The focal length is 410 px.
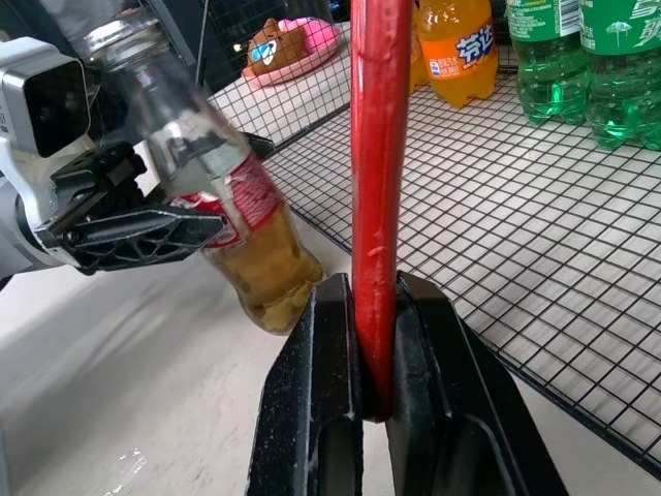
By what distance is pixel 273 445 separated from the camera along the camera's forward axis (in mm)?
56

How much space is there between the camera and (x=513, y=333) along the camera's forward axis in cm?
18.9

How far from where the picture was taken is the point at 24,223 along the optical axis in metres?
0.230

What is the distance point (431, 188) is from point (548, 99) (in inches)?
3.90

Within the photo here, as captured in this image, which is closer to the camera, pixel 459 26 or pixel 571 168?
pixel 571 168

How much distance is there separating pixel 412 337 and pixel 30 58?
22.4cm

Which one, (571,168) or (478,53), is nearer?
(571,168)

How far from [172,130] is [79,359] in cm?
21.9

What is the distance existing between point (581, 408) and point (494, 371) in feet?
0.404

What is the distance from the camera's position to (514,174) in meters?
0.274

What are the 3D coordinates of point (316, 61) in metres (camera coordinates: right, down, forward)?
(-0.011, -0.289, 0.623)

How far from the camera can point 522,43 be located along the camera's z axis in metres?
0.263

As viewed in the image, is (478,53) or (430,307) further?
(478,53)

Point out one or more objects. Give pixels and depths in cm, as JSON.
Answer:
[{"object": "red bottle opener", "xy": [376, 176], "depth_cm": 6.4}]

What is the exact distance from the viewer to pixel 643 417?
0.476 ft

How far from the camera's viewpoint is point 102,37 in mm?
165

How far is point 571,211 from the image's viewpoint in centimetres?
23.1

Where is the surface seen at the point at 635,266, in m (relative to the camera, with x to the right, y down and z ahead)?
(0.148, 0.008, 0.191)
